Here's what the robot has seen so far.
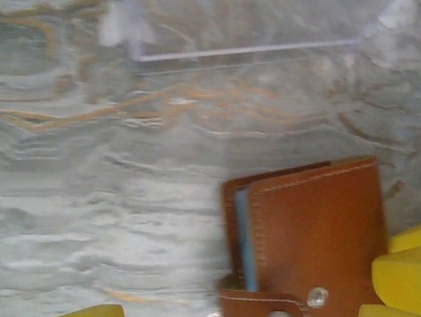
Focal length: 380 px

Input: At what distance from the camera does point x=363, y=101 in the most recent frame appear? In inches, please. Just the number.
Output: 7.3
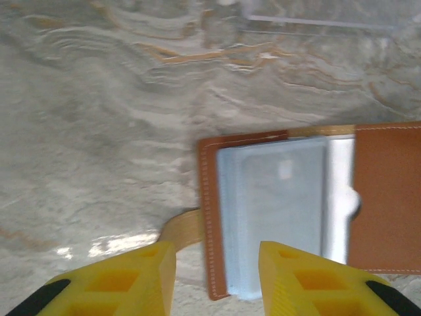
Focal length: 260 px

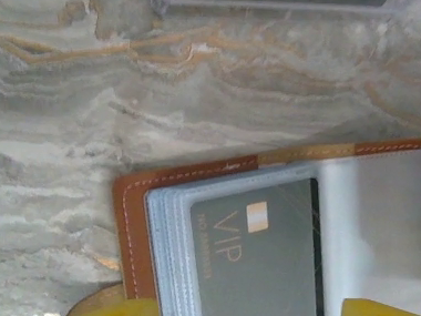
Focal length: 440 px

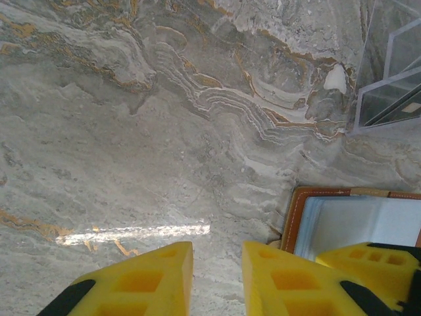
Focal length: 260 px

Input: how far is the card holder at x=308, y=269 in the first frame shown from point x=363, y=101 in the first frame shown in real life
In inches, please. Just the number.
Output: 3.5
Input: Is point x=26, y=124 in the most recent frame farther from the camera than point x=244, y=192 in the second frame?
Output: no
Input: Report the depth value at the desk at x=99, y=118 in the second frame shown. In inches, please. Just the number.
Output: 5.1
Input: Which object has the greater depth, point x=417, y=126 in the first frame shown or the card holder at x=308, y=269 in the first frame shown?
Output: point x=417, y=126 in the first frame shown
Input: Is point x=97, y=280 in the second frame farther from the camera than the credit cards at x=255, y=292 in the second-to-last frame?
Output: no
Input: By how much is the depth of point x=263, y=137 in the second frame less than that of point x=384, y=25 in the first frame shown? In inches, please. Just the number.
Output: 1.3
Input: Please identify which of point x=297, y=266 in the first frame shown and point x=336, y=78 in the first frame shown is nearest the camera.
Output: point x=297, y=266 in the first frame shown
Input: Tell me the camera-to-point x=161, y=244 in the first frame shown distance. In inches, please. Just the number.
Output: 6.5
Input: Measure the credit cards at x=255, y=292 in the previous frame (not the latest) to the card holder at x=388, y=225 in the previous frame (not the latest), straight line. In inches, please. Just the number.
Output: 2.6
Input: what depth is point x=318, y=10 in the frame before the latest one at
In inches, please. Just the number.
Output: 7.0
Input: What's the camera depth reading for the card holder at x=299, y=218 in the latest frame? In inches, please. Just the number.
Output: 7.2
